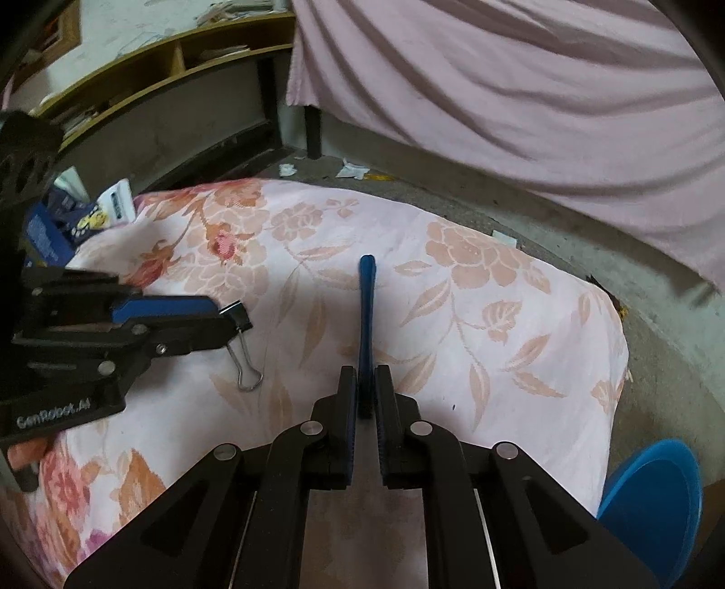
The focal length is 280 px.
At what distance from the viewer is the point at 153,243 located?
0.15 metres

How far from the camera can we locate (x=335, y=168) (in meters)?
1.05

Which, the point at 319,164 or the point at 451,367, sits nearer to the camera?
the point at 451,367

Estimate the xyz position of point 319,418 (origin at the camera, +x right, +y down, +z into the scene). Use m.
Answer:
(-0.013, 0.037, 0.084)

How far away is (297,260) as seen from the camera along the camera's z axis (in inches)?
5.59

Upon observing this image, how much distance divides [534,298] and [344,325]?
9.3cm

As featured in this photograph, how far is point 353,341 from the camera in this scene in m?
0.12

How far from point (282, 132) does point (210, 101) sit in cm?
42.0

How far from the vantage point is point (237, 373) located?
11.0 centimetres

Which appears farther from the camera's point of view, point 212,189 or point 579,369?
point 212,189

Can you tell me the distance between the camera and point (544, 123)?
0.49 metres

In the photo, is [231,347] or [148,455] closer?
[148,455]

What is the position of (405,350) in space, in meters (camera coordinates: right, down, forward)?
(0.019, 0.020, 0.115)

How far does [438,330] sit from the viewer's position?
117mm

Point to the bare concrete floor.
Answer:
(655, 385)

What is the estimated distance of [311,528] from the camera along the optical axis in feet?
0.23

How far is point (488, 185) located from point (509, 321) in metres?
0.88
